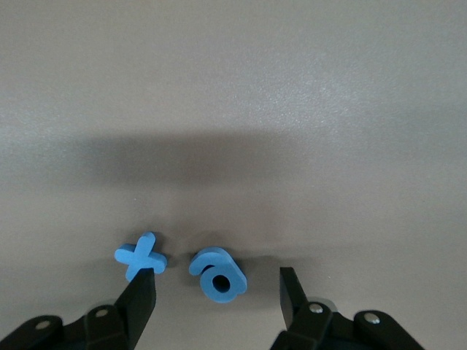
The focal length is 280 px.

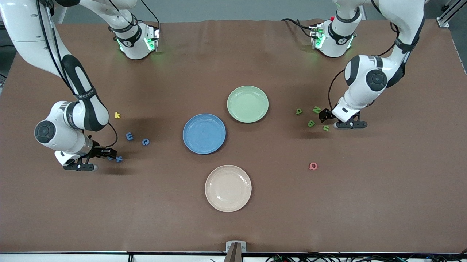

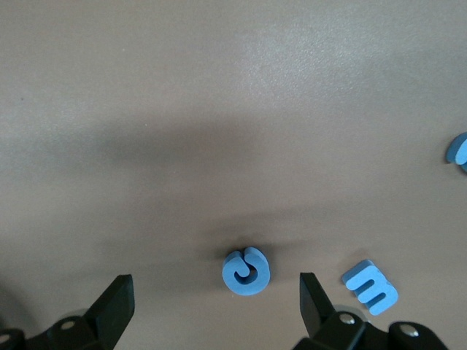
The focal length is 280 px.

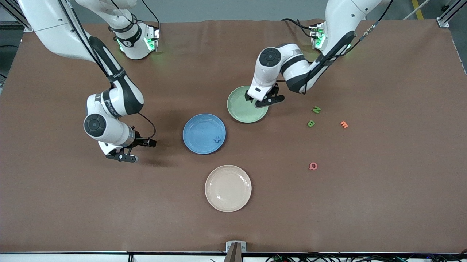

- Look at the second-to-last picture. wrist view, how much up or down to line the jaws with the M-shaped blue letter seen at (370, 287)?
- Down: 1.9 centimeters
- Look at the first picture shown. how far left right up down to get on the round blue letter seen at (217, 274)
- Right: 0.1 centimeters, then up: 0.3 centimeters
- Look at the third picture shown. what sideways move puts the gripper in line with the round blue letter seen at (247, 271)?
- Right: 1.9 centimeters
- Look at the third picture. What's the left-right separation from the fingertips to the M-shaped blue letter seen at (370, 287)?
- Right: 10.4 centimeters
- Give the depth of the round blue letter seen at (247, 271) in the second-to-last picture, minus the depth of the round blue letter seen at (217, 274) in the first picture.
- 2.7 centimeters
